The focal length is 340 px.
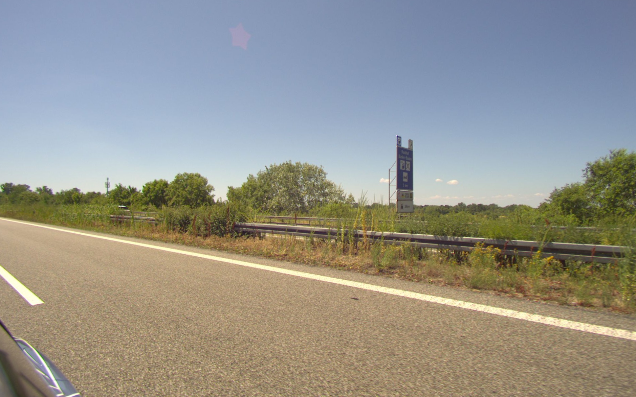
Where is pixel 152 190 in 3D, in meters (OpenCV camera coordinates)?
(-34.94, -1.57, 70.58)

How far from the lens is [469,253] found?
7.62m

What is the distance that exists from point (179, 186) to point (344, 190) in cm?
3381

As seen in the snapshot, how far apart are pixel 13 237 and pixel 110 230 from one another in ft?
13.4

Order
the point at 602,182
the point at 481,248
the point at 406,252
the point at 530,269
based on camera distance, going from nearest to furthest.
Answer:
the point at 530,269 < the point at 481,248 < the point at 406,252 < the point at 602,182

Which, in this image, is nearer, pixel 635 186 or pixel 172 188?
pixel 635 186

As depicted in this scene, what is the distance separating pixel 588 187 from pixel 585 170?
1512mm

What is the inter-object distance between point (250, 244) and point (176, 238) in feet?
13.2

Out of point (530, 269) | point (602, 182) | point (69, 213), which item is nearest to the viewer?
point (530, 269)

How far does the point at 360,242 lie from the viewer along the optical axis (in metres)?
8.94

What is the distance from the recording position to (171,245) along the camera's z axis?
1184 cm

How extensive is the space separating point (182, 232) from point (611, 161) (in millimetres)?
34090

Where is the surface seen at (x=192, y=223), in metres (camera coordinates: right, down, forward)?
(-5.35, 1.02, 14.27)

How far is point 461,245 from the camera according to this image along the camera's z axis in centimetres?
732

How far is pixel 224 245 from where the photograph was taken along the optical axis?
11.4 meters

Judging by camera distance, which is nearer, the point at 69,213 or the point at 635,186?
the point at 69,213

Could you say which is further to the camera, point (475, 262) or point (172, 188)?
point (172, 188)

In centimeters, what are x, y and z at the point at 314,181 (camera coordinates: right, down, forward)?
(-52, -248, 5139)

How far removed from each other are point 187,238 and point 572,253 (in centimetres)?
1225

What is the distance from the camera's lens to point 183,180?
65.1 metres

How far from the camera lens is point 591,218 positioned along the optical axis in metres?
25.5

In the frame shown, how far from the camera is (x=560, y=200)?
28.0 m

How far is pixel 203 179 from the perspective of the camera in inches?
3013
